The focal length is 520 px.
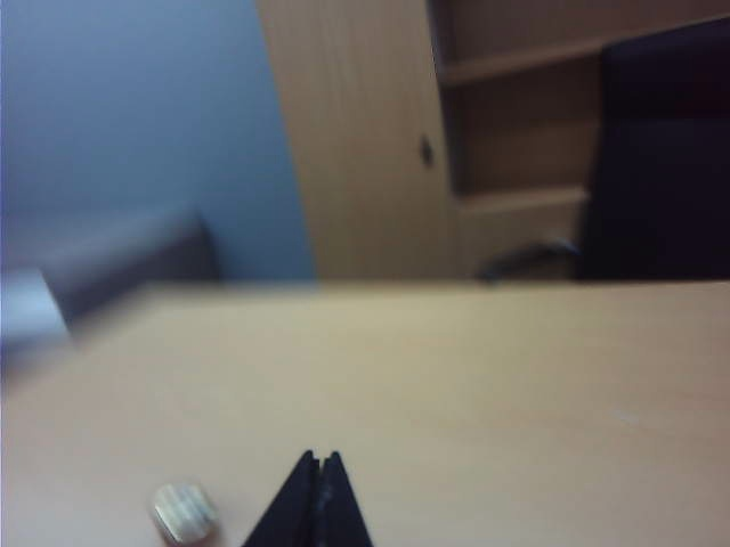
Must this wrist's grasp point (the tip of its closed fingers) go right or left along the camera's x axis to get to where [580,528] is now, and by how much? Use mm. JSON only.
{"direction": "right", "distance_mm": 200}

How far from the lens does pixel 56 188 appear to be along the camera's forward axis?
2.490 m

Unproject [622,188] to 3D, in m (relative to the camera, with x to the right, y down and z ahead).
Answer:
(0.602, -0.200, 1.251)

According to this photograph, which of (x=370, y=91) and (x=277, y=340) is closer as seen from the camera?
(x=277, y=340)

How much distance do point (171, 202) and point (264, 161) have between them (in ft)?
1.668

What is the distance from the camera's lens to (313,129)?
1720mm

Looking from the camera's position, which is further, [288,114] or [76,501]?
[288,114]

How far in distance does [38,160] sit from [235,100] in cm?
106.9

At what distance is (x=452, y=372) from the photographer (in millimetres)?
739

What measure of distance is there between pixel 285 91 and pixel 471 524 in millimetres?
1505

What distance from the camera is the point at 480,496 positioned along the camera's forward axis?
526 mm

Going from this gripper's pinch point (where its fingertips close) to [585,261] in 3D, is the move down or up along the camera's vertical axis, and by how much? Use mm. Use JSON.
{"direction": "up", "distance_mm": 64}

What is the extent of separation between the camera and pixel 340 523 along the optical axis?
0.079 metres

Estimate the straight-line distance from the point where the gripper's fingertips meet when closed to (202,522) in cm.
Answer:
49.0

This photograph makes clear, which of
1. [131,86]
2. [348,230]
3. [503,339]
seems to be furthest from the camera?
[131,86]

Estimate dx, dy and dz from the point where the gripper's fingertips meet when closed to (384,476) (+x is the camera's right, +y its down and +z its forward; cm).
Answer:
(2.4, 18.7, 47.1)

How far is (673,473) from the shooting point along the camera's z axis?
52.3cm

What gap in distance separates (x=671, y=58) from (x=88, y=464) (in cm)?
130.8

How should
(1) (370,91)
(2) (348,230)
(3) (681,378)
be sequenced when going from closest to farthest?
(3) (681,378) → (1) (370,91) → (2) (348,230)

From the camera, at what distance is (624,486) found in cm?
51.7

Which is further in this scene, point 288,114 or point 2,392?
point 288,114

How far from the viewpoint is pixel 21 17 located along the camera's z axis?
217.7 centimetres

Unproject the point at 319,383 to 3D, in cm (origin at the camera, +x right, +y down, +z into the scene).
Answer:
(-7.5, 16.2, 75.2)

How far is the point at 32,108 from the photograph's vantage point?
233.9 centimetres

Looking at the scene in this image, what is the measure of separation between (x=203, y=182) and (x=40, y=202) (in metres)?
0.900

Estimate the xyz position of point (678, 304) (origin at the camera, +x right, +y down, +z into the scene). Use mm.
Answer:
(494, 53, 840)

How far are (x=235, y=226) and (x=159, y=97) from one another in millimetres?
618
